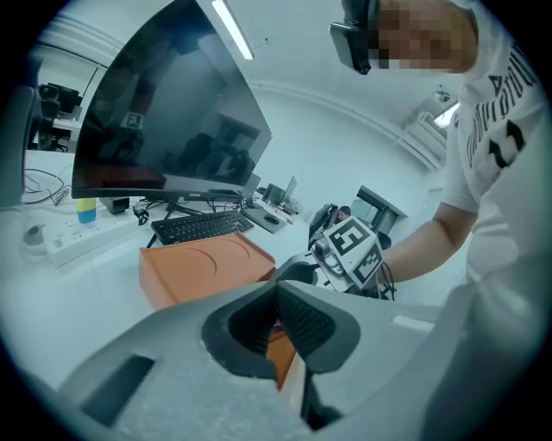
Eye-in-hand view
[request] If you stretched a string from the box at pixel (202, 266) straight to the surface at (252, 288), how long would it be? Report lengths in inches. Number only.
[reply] 6.1
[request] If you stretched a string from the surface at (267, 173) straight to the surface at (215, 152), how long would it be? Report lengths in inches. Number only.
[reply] 90.1
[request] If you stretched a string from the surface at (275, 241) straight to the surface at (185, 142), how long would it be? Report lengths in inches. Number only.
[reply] 21.9
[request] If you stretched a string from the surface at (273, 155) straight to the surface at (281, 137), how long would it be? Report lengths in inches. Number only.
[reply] 16.2
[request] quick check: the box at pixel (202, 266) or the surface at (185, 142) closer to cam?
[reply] box at pixel (202, 266)
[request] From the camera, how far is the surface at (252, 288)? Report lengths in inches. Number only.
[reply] 3.5
